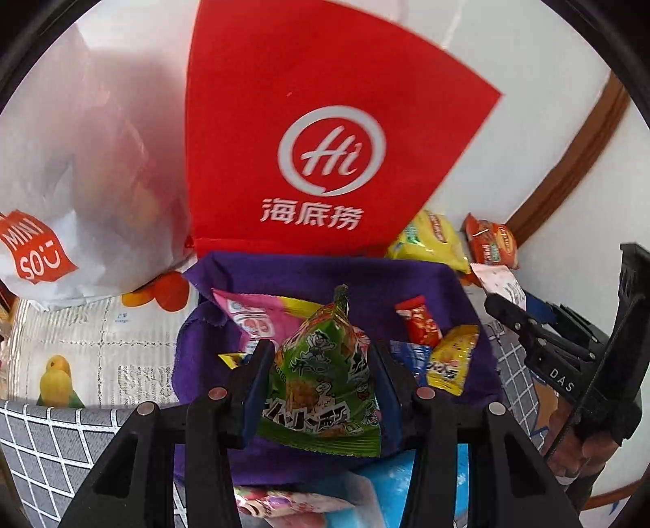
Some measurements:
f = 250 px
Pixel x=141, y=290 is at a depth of 221 mm.
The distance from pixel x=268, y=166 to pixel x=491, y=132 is 365 mm.
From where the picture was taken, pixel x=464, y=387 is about 259 mm away.
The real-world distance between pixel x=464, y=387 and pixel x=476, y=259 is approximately 282 mm.
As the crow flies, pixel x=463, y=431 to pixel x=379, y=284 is 251 mm.
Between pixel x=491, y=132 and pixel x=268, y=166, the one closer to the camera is pixel x=268, y=166.
